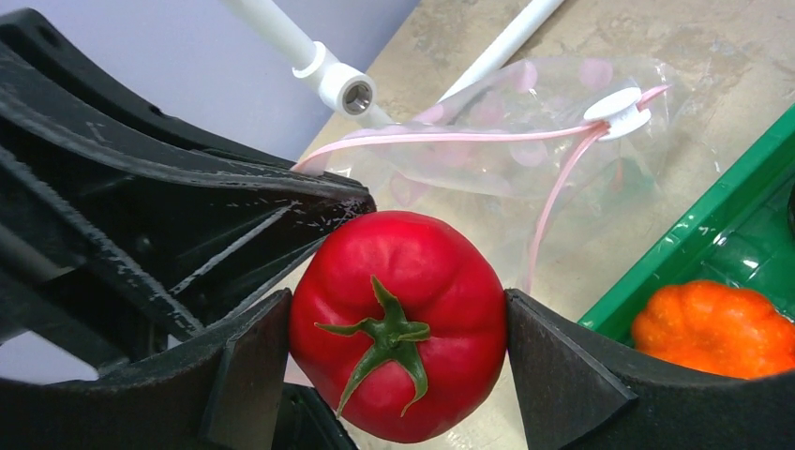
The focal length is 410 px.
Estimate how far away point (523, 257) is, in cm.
36.2
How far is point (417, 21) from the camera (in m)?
0.548
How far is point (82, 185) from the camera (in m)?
0.109
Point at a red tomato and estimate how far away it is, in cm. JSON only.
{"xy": [398, 333], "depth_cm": 11.9}
